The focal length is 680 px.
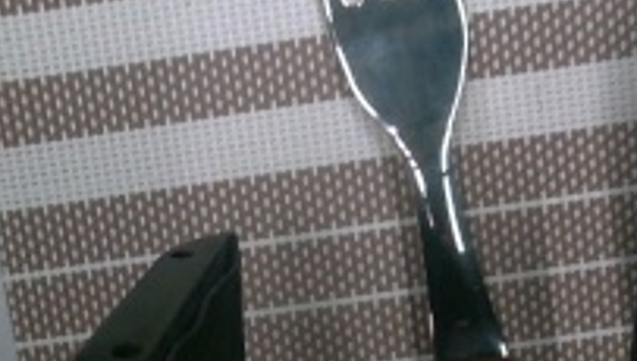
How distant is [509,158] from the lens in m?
0.121

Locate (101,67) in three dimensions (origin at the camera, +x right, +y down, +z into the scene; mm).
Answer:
(-38, -20, 126)

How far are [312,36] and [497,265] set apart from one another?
0.053m

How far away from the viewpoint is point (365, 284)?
12.4 centimetres

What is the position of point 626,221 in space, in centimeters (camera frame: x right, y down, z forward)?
(5.6, 0.7, 12.0)

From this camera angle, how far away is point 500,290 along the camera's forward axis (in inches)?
4.84

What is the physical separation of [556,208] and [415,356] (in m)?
0.038

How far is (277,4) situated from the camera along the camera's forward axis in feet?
0.403

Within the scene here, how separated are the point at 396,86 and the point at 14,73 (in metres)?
0.067

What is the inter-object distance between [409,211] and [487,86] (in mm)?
26

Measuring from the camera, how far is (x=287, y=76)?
0.404 ft

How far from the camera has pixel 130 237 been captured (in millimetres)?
127

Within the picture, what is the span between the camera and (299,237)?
125 mm

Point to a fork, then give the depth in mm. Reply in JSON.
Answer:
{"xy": [428, 145], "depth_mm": 119}

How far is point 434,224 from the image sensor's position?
0.392ft
